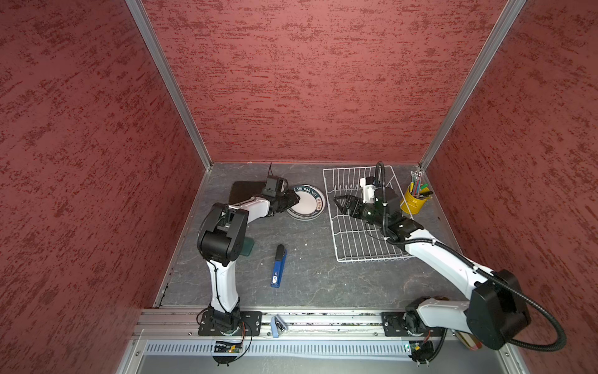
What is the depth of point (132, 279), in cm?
72.6
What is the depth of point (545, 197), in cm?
63.7
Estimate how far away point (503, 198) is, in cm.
77.6
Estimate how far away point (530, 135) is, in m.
0.69
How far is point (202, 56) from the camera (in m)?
0.85
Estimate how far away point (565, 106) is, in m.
0.59
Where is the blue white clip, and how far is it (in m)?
(277, 325), 0.733 m
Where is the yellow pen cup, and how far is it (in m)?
(413, 205), 0.987 m
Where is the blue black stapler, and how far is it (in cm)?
(281, 252), 87.2 cm
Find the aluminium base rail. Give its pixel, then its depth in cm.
(315, 335), 74.0 cm
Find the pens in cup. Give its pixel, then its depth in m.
(417, 189), 0.993 m
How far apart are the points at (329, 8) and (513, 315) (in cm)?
93.1
